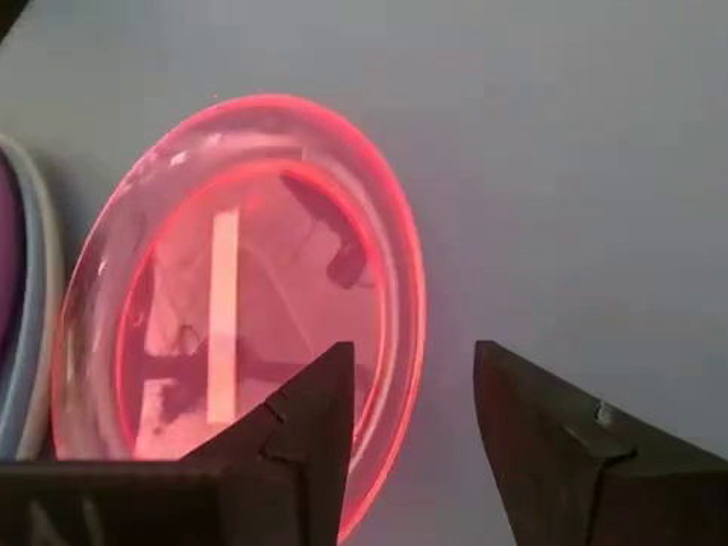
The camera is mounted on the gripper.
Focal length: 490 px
Need to know: does aligning with the small translucent pink plate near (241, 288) require a leftward move of the jaws?
=> Yes.
Would moving the gripper 30 mm in its pointing direction leave it still before the small translucent pink plate?
=> Yes.
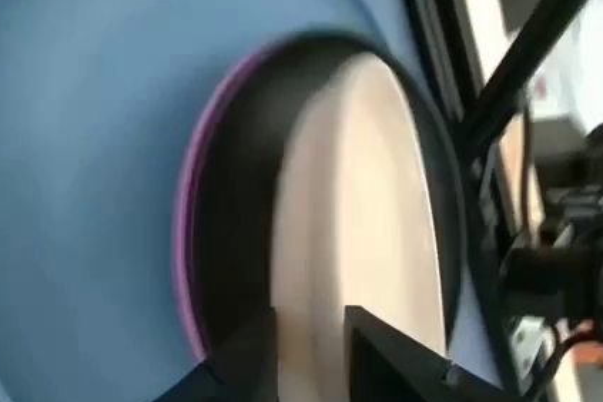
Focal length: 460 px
Need to know: does aligning with the black plate near (231, 200) require a leftward move of the jaws?
=> Yes.
Would moving the gripper 100 mm in its pointing direction leave it still before the black plate near (231, 200)?
=> No.
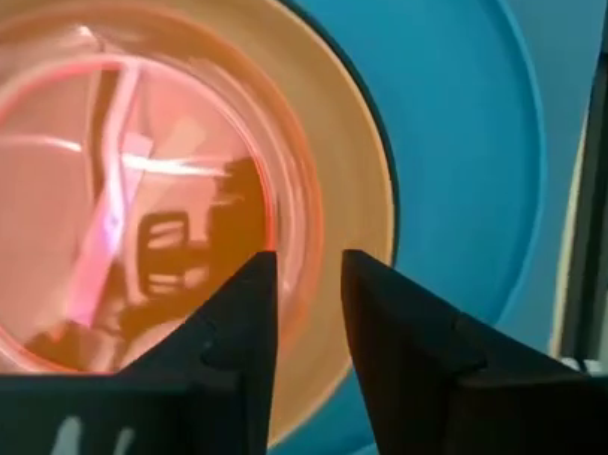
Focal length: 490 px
Need to know: does aligning with the large light-blue plate near (481, 97) require a leftward move of the jaws?
=> No.
Would moving the gripper 200 mm in its pointing direction leave it still before the beige plate near (354, 164)?
=> No.
